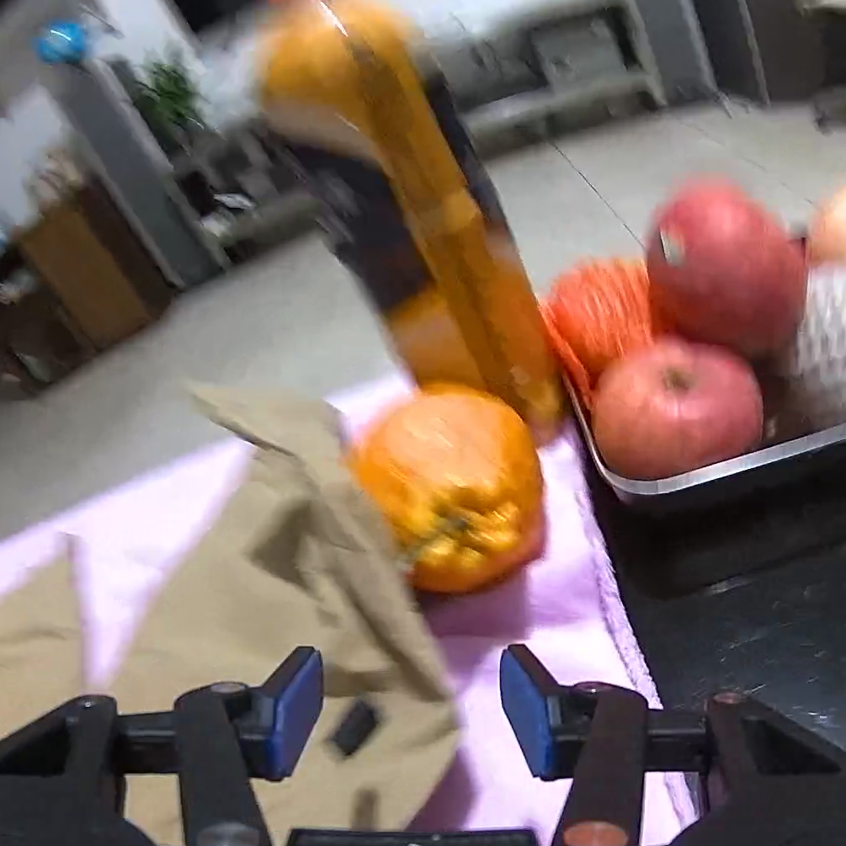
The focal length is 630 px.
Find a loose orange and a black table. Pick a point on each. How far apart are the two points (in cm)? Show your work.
Loose orange: at (454, 486), depth ≈ 24.1 cm
Black table: at (824, 646), depth ≈ 22.2 cm
Gap across the image ≈ 17.4 cm
Depth gap = 24.1 - 22.2 = 1.9 cm
Distance = √(gap across the image² + depth gap²) = √(17.4² + 1.9²) = 17.5 cm
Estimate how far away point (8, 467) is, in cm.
193.0
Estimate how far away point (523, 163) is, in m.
1.750
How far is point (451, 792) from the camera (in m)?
0.251
